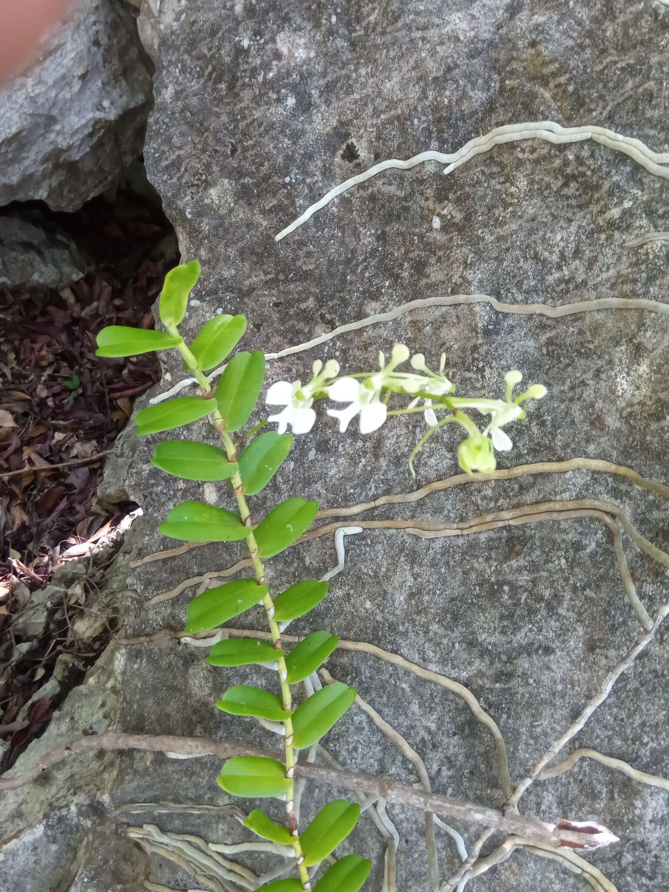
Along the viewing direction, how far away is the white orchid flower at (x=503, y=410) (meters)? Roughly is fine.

Close to 0.23 m.

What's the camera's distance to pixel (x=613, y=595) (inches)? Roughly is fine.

Roughly 14 in from the viewpoint.

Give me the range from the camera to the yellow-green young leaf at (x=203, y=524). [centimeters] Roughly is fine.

I'd say 31 cm.

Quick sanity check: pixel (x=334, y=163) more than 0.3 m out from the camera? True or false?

True.

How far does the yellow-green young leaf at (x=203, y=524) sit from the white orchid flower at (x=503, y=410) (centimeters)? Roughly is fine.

About 13 cm.

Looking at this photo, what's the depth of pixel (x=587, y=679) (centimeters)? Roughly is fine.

Depth: 35 cm.

